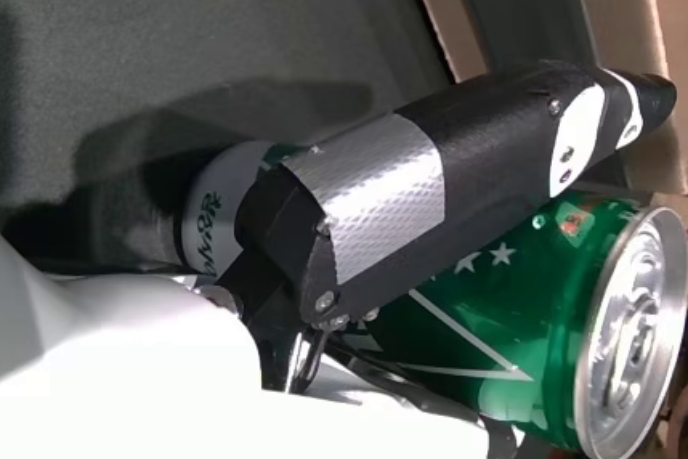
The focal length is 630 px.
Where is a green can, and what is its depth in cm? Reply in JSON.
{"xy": [549, 331], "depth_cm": 11.2}
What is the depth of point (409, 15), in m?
0.249
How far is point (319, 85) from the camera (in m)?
0.220
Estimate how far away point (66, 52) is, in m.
0.156
